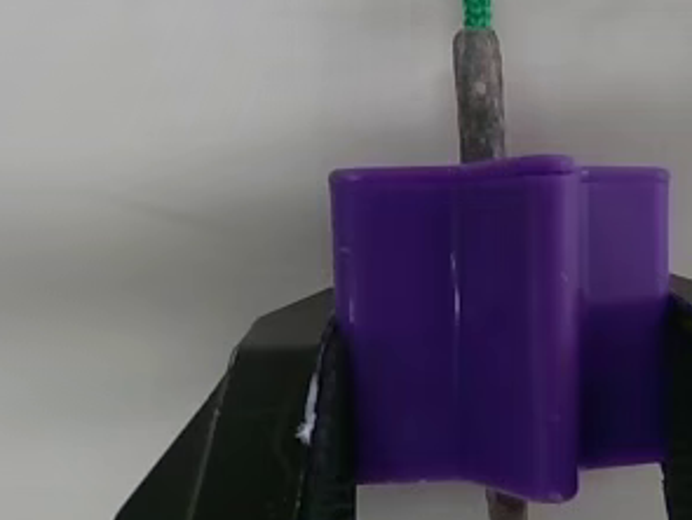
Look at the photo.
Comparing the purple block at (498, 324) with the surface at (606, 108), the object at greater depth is the surface at (606, 108).
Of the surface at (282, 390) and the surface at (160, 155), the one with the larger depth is the surface at (160, 155).
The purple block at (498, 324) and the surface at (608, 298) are 1.1 centimeters apart.
